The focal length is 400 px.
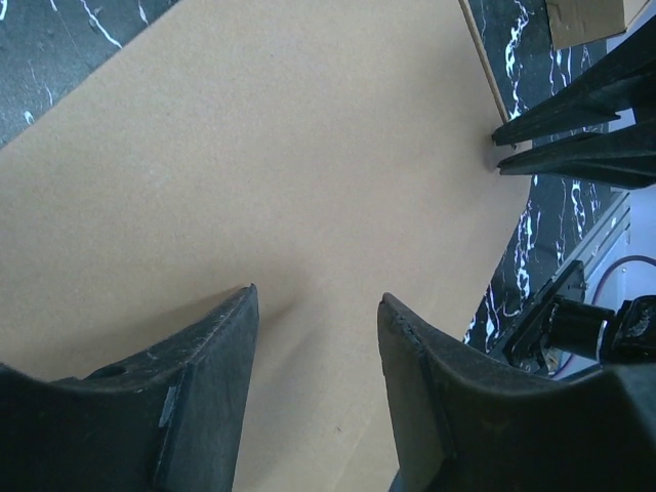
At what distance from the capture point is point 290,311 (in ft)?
0.554

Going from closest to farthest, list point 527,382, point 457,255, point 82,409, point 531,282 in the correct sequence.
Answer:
point 82,409, point 527,382, point 457,255, point 531,282

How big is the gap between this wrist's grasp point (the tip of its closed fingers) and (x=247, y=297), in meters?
0.027

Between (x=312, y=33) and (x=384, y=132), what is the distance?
0.057m

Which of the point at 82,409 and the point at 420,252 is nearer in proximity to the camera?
the point at 82,409

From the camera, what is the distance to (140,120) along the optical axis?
123 mm

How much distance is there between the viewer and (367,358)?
206 mm

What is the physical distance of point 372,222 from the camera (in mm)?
195

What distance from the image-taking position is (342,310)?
189 mm

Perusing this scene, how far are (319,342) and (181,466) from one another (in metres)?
0.112

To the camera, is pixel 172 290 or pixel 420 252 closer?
pixel 172 290

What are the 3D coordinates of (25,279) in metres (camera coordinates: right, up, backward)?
(-0.081, -0.008, -0.109)

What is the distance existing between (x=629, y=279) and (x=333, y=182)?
29.27 inches

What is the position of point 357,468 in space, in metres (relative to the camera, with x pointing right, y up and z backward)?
(0.019, -0.117, -0.212)

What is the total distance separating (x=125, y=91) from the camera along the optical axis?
11.9 cm

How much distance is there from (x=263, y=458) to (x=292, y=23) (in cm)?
17.8

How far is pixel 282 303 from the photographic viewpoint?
0.544 ft

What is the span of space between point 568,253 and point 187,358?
55.7 cm

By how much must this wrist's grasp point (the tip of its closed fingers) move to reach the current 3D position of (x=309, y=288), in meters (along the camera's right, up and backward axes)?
(-0.003, 0.002, -0.025)

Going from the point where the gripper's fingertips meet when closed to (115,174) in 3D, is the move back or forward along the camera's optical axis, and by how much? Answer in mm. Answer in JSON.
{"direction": "back", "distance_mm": 29}

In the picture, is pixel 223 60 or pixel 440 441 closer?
pixel 440 441

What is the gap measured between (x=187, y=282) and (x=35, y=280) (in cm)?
4.4

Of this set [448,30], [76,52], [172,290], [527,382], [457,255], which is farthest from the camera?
[457,255]

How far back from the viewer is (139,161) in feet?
0.410

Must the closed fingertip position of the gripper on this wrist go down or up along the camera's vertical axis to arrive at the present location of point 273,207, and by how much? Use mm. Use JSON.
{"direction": "up", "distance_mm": 35}

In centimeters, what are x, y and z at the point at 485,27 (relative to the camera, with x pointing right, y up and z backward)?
(13.9, 18.6, -33.4)

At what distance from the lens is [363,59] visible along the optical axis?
181mm
